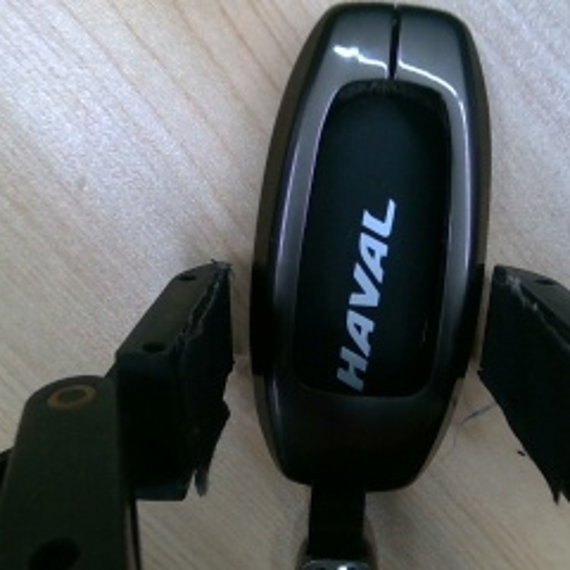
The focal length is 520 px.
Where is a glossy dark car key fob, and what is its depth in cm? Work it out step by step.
Position in the image: (371, 210)
Edges: (256, 234), (480, 259)
Size in the image = √((480 - 256)² + (259 - 234)²) = 225 px
Physical size ≈ 4.0 cm
Distance = focal length · physical size / size in the image = 520 · 4.0 / 225 = 9.2 cm
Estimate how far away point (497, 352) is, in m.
0.089
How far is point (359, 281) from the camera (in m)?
0.094
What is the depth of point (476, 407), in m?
0.115
